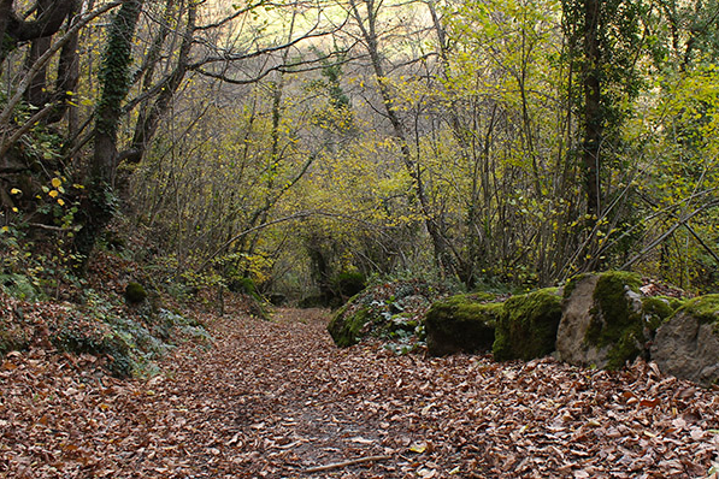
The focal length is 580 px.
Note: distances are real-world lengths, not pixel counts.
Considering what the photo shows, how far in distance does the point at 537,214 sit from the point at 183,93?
981 centimetres

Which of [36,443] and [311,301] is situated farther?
[311,301]

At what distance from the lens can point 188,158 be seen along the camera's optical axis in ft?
51.2

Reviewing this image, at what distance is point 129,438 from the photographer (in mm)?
5407

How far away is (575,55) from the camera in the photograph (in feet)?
26.6

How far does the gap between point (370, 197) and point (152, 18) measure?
10799mm

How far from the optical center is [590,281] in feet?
18.7

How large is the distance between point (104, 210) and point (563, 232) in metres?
7.90

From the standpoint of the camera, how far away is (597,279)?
5585 millimetres

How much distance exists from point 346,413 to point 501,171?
5.71 m

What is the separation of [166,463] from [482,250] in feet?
22.3

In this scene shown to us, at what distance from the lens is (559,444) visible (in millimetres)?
3812

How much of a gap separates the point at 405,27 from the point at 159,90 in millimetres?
7100

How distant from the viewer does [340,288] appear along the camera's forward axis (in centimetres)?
2315

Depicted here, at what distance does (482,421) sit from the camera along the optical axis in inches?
180

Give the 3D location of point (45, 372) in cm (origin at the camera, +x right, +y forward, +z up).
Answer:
(-321, 635, -136)

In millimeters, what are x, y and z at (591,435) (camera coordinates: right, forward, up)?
(1591, 3839, -1338)

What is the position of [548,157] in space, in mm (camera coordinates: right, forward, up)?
(3020, 8883, 1316)

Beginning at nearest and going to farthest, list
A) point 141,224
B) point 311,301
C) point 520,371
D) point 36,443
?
point 36,443 < point 520,371 < point 141,224 < point 311,301

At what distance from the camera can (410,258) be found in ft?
57.0

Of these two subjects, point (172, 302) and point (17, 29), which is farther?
point (172, 302)

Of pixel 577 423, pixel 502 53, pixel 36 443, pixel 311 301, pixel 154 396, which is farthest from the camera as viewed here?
pixel 311 301
